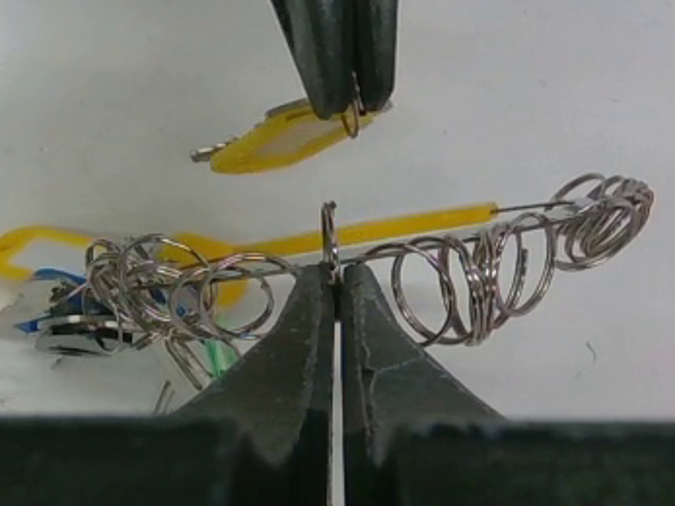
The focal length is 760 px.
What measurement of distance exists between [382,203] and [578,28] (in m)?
0.143

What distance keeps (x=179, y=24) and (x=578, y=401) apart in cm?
23.0

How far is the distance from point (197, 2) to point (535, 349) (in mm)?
199

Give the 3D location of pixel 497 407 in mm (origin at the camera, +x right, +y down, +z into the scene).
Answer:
(66, 63, 318)

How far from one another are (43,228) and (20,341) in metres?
0.036

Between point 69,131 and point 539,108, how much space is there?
0.670ft

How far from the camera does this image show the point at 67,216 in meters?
0.252

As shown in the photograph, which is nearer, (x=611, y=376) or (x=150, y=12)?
(x=150, y=12)

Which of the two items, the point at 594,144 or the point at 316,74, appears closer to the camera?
the point at 316,74

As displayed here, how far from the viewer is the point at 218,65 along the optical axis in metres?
0.278

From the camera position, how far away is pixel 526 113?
33.8cm

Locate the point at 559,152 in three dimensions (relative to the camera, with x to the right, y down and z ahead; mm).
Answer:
(102, -46, 345)

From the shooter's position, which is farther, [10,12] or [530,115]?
[530,115]

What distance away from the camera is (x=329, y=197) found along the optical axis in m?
0.294

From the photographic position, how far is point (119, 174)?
0.854 ft

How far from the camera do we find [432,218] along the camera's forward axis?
1.002 ft

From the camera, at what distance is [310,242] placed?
0.942 feet

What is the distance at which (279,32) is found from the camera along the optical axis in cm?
28.9

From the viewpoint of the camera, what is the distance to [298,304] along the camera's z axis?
4.70 inches

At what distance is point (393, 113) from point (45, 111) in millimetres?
134

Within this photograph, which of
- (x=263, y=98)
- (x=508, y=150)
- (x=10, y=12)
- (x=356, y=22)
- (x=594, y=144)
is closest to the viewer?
(x=356, y=22)

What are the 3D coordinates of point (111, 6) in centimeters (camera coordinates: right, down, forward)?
(-8.0, -8.7, 26.3)

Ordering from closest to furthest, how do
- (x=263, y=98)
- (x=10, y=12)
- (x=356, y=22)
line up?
(x=356, y=22), (x=10, y=12), (x=263, y=98)
